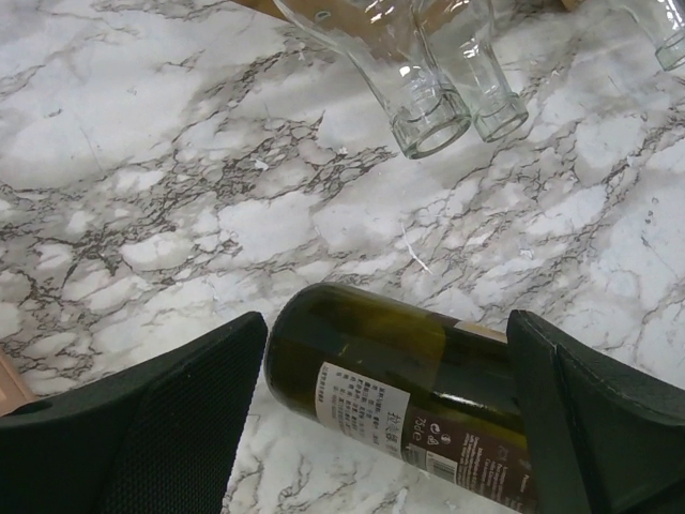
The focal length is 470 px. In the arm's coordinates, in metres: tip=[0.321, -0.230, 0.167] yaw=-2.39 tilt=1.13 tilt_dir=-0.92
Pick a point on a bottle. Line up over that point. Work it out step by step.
Bottle: pixel (367, 29)
Going straight down, the gripper lands at: (347, 350)
Offset right in the picture ≈ -0.007 m (measured in the arm's xy plane; from this camera angle, the point appears right of the landing spot)
Offset up in the picture ≈ 0.111 m
Picture right, in the arm's axes = (cos(yaw), sin(yaw)) = (cos(-2.39), sin(-2.39)) = (-0.731, -0.683)
Picture up, in the arm's axes = (-sin(yaw), cos(yaw)) = (0.683, -0.731)
Move = offset right × picture right + offset up × picture up = -0.007 × (-0.731, -0.683) + 0.111 × (0.683, -0.731) = (0.081, -0.076) m
Target = tip + move = (0.321, -0.230) + (0.081, -0.076) = (0.402, -0.306) m
Length of the move = √(0.081² + (-0.076)²) = 0.111 m
Lined up before the move (within 0.02 m)? 0.111 ≥ 0.02, so no
